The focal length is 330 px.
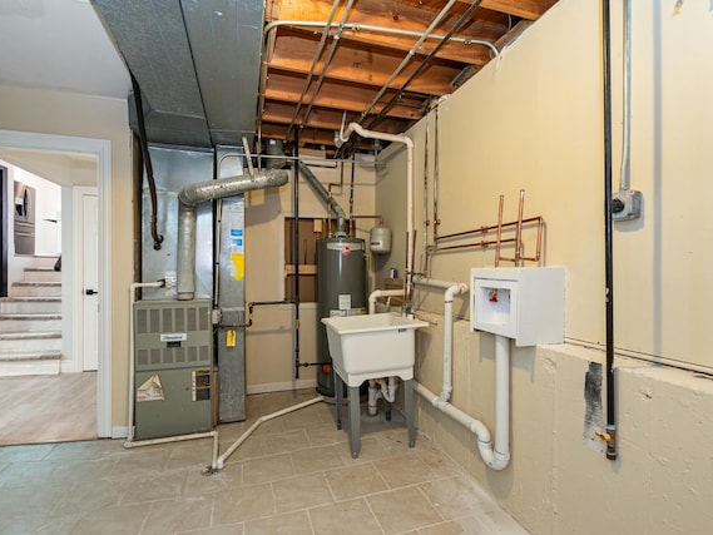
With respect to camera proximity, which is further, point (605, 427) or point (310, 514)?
point (310, 514)

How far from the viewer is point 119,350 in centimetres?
244

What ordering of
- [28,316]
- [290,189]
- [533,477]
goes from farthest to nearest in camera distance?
[28,316] > [290,189] > [533,477]

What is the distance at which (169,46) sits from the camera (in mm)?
1543

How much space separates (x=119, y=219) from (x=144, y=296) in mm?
605

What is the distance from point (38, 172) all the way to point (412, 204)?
166 inches

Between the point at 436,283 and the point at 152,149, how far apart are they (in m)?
2.42

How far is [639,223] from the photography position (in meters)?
1.22

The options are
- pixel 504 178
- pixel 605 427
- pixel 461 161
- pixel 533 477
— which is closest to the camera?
pixel 605 427

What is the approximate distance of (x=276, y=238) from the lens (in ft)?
11.3

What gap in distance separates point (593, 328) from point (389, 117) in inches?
96.0

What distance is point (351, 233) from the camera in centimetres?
359

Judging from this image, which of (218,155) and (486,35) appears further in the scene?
(218,155)

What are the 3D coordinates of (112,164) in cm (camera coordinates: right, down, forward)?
(-184, -77, 241)

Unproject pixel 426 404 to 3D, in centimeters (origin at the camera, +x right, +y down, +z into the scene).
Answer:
(51, 101, 249)

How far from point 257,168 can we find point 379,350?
213cm

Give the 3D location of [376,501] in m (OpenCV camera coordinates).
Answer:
(0.10, 1.25, 1.79)

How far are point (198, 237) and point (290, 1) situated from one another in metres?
1.76

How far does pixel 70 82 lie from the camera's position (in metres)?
2.21

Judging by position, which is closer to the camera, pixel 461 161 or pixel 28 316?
pixel 461 161

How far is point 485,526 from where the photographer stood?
163 cm

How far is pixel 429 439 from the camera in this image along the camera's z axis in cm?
243

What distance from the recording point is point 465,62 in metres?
2.17
